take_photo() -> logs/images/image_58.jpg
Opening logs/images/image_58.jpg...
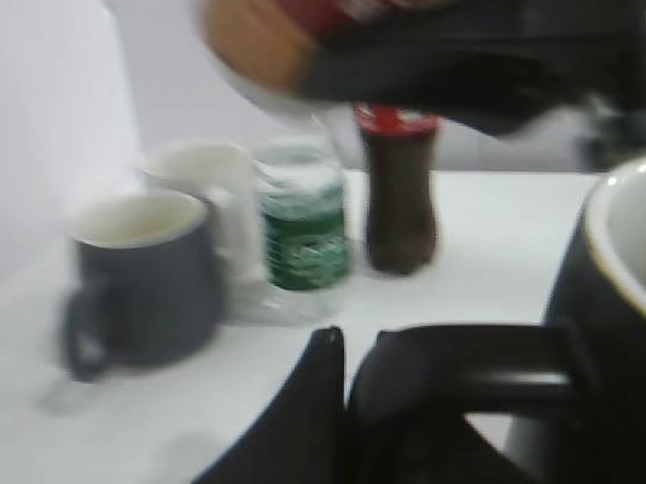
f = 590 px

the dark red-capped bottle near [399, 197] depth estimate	41.9cm.
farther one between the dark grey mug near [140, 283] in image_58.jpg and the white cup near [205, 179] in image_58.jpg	The white cup.
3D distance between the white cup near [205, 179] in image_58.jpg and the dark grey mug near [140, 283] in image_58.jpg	10.6cm.
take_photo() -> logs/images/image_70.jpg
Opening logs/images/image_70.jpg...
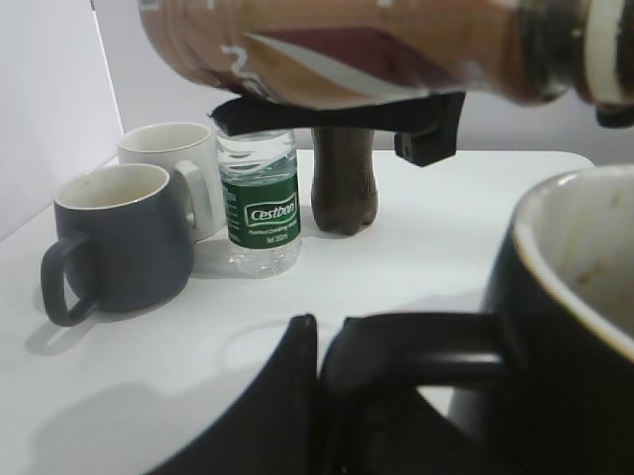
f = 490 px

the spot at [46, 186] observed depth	51.0cm.
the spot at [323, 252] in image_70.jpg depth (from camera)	40.6cm.
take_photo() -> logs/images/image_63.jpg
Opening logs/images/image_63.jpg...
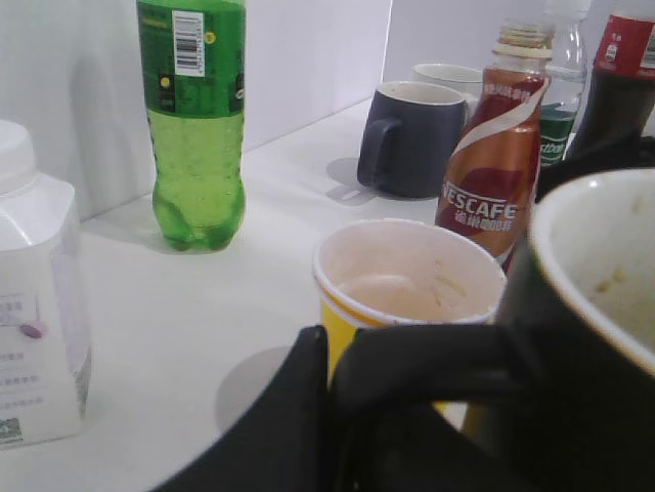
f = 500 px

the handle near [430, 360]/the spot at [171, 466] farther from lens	The spot at [171, 466].
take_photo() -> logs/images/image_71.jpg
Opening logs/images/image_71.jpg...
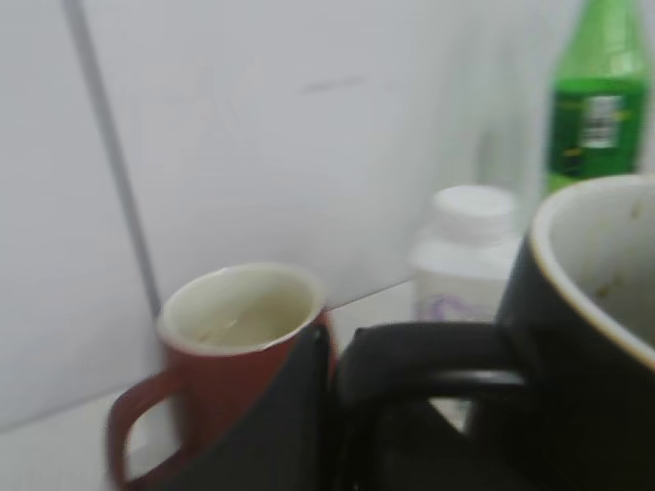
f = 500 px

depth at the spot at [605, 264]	11.8cm.
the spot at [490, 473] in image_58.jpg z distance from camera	7.1cm.
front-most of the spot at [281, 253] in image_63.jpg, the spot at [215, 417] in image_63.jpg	The spot at [215, 417] in image_63.jpg.
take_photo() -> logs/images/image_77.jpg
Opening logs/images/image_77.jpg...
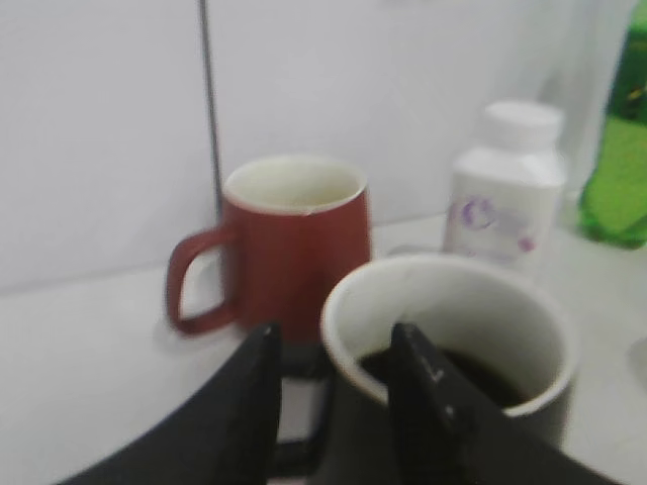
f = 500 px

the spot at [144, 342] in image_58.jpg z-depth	35.6cm.
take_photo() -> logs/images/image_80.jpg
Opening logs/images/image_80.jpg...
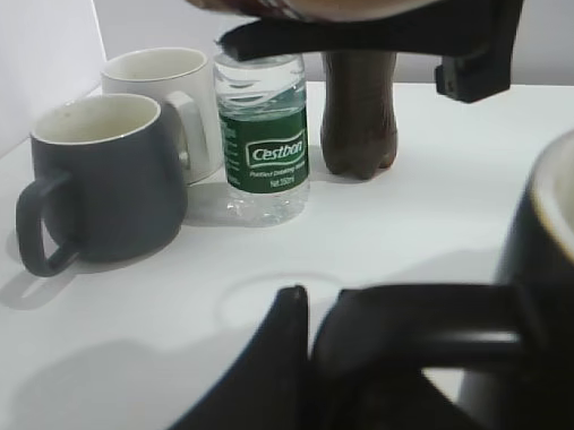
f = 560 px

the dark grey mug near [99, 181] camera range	31.9cm.
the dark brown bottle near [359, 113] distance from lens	39.8cm.
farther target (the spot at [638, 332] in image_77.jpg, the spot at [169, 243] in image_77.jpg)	The spot at [169, 243] in image_77.jpg.
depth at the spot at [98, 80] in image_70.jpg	60.3cm.
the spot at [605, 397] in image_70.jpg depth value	6.5cm.
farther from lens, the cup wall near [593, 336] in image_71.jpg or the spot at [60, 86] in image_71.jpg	The spot at [60, 86] in image_71.jpg.
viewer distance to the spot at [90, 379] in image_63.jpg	23.3cm.
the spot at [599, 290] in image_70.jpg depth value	12.3cm.
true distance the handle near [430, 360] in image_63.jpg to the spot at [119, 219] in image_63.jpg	33.5cm.
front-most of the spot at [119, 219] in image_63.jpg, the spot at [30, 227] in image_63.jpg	The spot at [30, 227] in image_63.jpg.
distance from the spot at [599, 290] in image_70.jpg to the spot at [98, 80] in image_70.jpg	61.8cm.
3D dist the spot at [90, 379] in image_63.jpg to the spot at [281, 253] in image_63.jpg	14.4cm.
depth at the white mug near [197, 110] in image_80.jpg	39.7cm.
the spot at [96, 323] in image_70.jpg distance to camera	33.8cm.
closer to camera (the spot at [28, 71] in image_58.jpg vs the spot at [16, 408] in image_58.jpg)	The spot at [16, 408] in image_58.jpg.
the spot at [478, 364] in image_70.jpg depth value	7.5cm.
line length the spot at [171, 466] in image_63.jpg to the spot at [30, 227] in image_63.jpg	10.5cm.
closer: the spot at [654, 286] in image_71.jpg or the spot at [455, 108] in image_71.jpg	The spot at [654, 286] in image_71.jpg.
